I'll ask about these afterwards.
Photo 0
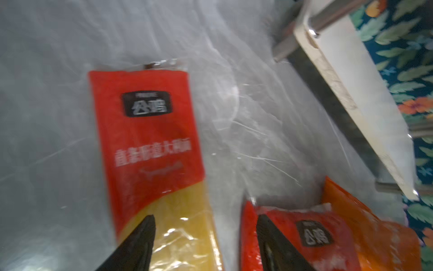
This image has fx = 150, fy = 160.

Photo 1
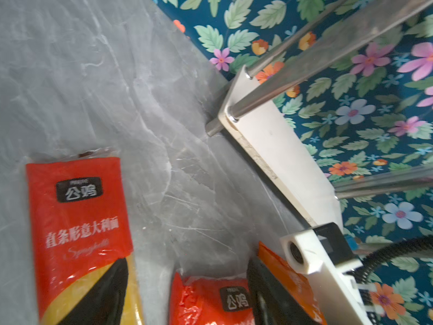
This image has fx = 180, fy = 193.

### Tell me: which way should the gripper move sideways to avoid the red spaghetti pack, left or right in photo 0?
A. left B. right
B. right

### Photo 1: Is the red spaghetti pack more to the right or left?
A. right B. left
B. left

